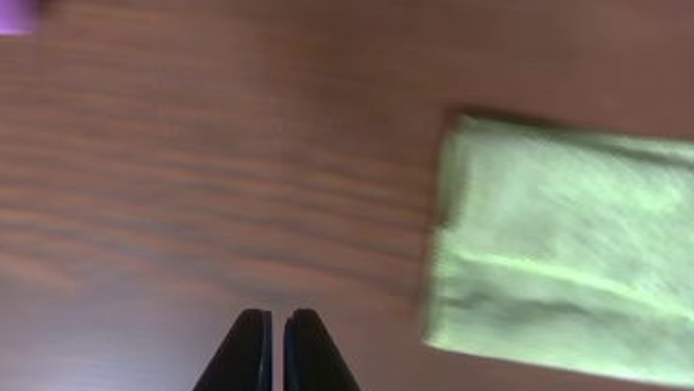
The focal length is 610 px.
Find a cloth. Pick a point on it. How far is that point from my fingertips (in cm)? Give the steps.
Where the fingertips would meet: at (266, 340), depth ≈ 9.5 cm
Cloth: at (648, 261), depth ≈ 31.2 cm
Forward = object depth - fingertip depth = 31.2 - 9.5 = 21.7 cm
Right of the fingertips ≈ 19.7 cm
Down from the fingertips ≈ 3.7 cm
Distance = sqrt(forward^2 + right^2 + down^2) = sqrt(21.7^2 + 19.7^2 + 3.7^2) = 29.5 cm
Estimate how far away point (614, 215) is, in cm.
31.5
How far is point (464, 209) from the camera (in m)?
0.31
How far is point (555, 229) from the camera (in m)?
0.31
